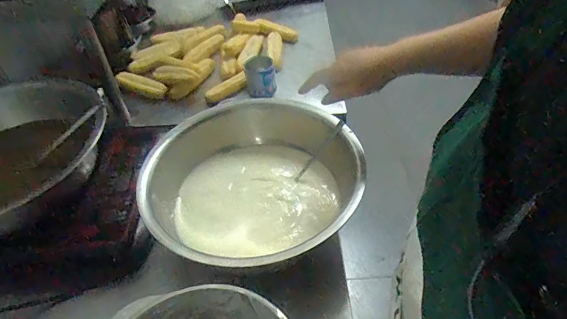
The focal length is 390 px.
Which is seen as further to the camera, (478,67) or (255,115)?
(255,115)

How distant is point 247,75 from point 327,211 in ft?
1.293

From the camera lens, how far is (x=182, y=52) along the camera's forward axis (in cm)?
95.4

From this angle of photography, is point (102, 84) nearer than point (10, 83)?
No

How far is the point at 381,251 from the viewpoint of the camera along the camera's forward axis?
574 mm

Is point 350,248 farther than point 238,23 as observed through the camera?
No

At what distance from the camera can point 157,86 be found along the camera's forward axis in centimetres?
86.8

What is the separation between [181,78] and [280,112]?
0.334 metres

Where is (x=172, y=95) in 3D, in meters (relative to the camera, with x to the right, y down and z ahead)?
(-0.250, -0.145, 0.887)

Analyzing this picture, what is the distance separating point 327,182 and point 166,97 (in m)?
0.459

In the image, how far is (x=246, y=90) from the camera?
0.846 meters

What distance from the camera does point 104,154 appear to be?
0.589 metres

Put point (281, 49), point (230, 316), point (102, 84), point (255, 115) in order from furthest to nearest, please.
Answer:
point (281, 49) → point (102, 84) → point (255, 115) → point (230, 316)

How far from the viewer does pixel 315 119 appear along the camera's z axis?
67.7 cm

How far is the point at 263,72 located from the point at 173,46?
1.039 ft

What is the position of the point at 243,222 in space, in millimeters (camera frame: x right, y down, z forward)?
(-59, 94, 584)

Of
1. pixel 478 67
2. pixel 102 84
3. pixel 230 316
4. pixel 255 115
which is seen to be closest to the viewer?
pixel 230 316

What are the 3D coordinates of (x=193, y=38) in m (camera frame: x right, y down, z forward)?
(-0.229, -0.307, 0.996)

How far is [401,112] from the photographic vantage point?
649 millimetres

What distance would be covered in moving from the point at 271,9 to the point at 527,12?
0.931 metres

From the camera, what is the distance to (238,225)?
57.9 centimetres

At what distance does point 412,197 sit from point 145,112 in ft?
1.911

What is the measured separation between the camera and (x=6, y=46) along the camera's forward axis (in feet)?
1.521
